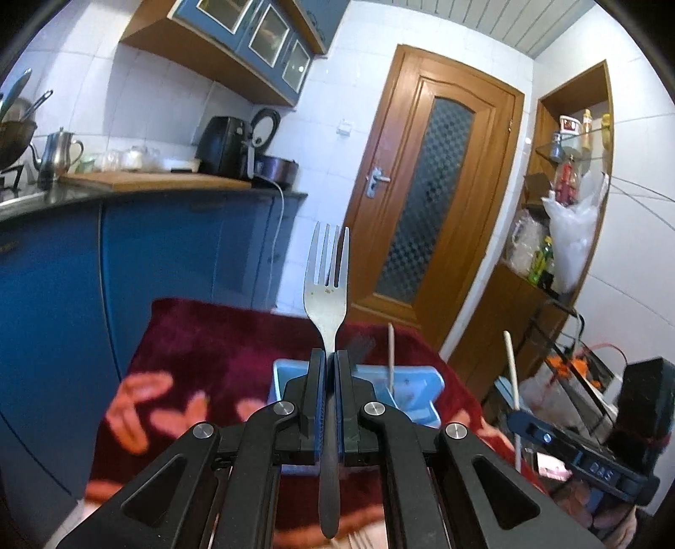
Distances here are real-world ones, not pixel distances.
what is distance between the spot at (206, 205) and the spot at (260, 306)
2.9 ft
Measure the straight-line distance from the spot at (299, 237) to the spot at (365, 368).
4.6 ft
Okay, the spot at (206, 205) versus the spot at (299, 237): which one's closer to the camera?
the spot at (206, 205)
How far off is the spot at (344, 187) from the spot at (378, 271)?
1.8 ft
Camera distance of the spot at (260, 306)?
4.9 ft
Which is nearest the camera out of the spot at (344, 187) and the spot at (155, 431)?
the spot at (155, 431)
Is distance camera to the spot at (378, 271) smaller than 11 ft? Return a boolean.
true
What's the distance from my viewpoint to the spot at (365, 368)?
0.8 ft
